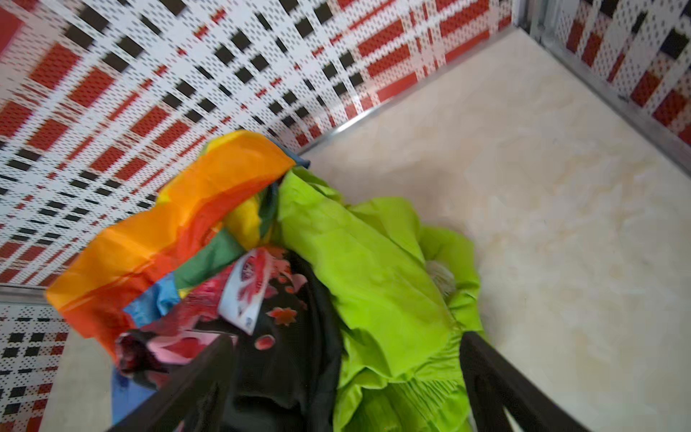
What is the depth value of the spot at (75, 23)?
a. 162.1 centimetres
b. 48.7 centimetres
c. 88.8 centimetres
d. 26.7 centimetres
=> d.
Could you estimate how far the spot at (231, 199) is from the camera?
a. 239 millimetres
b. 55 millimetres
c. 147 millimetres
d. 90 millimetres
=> a.
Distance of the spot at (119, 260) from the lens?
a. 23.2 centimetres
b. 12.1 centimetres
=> a.
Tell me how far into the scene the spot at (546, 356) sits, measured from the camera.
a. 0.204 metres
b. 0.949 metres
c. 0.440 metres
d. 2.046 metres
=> a.
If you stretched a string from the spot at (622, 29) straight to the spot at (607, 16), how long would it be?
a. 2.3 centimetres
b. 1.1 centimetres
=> a.
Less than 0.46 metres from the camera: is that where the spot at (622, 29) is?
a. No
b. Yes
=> b.
